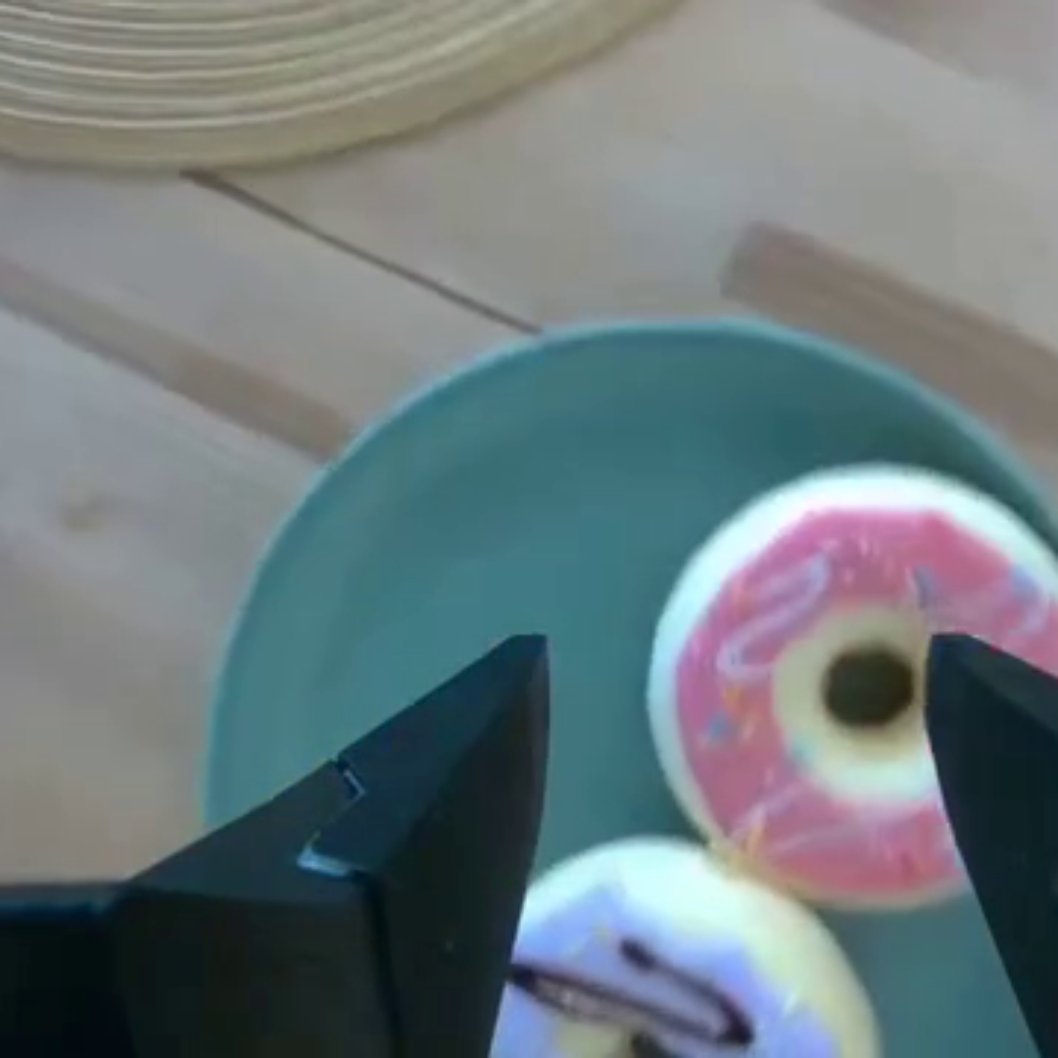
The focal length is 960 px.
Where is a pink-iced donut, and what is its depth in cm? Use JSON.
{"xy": [871, 697], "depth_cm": 18.7}
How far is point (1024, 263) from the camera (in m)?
0.198
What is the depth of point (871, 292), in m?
0.200
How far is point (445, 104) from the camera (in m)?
0.204
